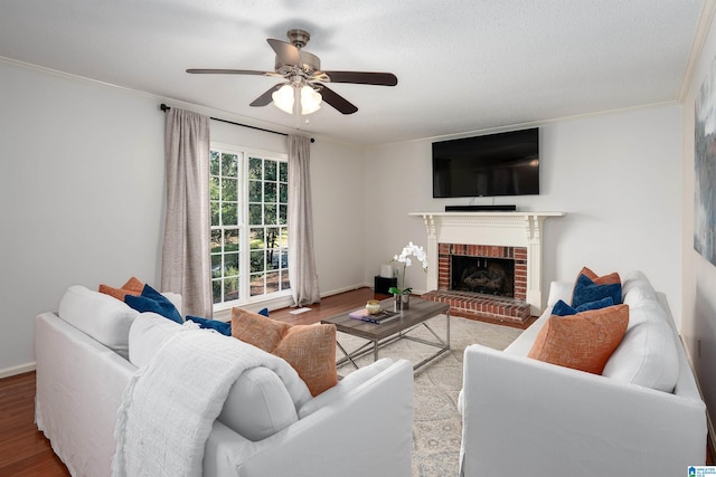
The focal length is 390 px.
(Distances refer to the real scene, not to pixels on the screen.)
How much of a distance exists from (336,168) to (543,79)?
3424mm

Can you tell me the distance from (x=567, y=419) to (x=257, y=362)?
1.22 metres

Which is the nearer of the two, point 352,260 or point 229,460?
point 229,460

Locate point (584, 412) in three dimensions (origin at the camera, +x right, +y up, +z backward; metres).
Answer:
(0.87, -0.67, -1.47)

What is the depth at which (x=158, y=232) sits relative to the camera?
406cm

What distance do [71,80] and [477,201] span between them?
491cm

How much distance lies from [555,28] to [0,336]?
188 inches

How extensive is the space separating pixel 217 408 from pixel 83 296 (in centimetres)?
151

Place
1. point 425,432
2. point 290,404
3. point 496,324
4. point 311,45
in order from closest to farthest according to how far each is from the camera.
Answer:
point 290,404 → point 425,432 → point 311,45 → point 496,324

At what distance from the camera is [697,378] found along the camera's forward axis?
2.78 m

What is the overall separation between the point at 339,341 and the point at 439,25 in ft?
9.57

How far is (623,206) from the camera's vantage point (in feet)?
14.8

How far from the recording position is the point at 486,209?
546 cm

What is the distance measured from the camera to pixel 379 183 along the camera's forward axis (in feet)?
21.8

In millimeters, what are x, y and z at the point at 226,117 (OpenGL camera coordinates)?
(-1576, 1448, -4625)

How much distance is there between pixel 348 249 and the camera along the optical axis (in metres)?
6.55

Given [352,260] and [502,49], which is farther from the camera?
[352,260]

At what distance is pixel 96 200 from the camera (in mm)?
3609

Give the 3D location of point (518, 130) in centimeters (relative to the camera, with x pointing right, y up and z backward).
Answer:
(214, 144, -514)

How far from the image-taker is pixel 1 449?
2162 mm

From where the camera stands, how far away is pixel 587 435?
1461 millimetres

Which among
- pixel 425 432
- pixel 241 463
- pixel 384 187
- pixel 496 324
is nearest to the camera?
pixel 241 463

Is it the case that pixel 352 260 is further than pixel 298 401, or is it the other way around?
pixel 352 260
